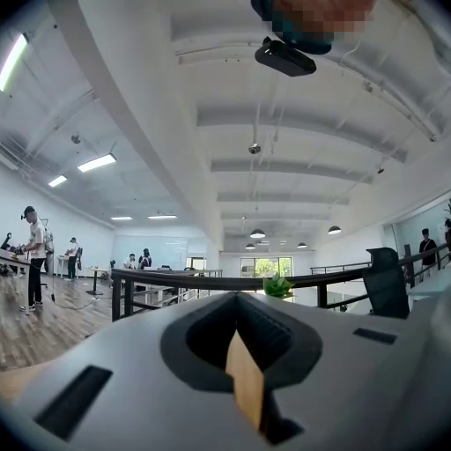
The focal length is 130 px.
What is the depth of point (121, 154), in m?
2.597
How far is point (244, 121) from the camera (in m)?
2.038
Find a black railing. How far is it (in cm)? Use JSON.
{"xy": [171, 283], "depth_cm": 82.3}
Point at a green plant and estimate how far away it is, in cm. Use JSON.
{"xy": [277, 284], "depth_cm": 51.8}
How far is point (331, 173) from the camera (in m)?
3.291
